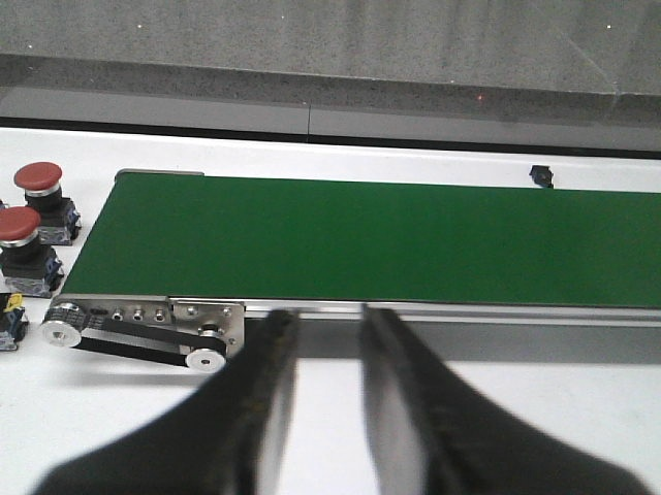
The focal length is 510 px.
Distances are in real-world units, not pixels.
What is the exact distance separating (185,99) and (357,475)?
46.4 centimetres

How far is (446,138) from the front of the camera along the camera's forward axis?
2.155ft

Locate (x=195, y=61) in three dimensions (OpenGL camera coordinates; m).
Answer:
(-0.158, 0.190, -0.592)

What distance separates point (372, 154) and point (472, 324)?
0.312 m

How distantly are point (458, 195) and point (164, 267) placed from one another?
0.267 m

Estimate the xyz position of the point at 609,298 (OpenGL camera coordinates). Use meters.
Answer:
(0.211, -0.056, -0.386)

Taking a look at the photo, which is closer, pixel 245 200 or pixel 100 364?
pixel 100 364

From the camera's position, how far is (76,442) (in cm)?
34.3

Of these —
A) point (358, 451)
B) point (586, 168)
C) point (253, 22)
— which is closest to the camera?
point (358, 451)

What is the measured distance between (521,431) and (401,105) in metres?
0.581

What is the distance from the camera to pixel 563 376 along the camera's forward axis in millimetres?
412

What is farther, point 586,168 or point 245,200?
point 586,168

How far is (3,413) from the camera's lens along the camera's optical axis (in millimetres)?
355

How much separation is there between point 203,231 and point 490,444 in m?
0.370

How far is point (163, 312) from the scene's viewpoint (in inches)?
14.11

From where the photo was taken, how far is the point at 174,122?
63.9 centimetres

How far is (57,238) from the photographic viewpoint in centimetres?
47.7

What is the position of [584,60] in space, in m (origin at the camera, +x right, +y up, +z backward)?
(0.342, 0.223, -0.691)

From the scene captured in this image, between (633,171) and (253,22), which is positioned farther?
(253,22)

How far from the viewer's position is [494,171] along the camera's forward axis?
2.067 feet

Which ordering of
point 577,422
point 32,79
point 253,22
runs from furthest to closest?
point 253,22 > point 32,79 > point 577,422

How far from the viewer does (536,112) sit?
2.060 feet

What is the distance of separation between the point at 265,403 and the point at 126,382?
1.135 ft
